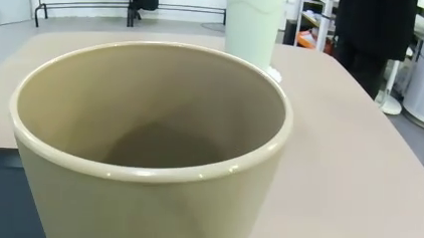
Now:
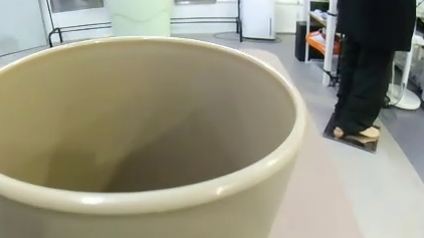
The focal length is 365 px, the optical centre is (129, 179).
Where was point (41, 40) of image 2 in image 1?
[26, 15]
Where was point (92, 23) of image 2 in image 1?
[80, 2]
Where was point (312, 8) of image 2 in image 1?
[305, 8]
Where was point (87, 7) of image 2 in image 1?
out of view
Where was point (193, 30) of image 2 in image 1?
[181, 18]
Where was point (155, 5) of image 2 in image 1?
[278, 1]
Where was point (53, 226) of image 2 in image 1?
on the gripper
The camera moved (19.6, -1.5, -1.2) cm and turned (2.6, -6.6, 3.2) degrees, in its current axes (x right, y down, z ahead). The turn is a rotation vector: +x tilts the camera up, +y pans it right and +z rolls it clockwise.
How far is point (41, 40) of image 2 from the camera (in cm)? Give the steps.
In image 1: (26, 15)
Lens distortion: too large to triangulate
Estimated depth ≈ 386.0 cm
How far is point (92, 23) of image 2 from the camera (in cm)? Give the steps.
In image 1: (80, 2)
Lens distortion: too large to triangulate
Estimated depth ≈ 373.0 cm
